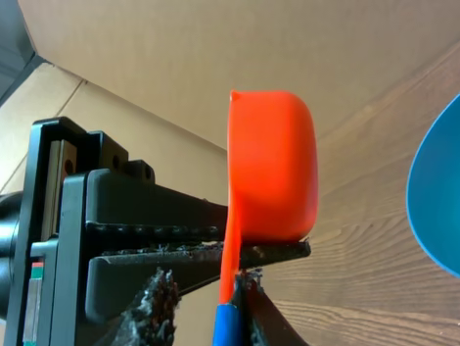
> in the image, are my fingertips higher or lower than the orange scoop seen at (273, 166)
Lower
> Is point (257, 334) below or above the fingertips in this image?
Below
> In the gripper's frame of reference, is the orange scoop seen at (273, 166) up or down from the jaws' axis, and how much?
3.2 centimeters up
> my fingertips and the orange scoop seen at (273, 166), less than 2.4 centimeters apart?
Nope
